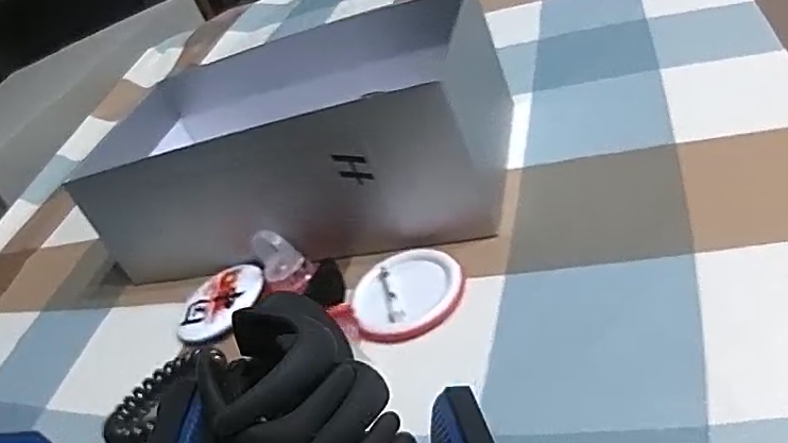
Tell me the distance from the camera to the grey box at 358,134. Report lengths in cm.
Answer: 21.7 cm
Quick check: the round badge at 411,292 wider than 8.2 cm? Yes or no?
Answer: no
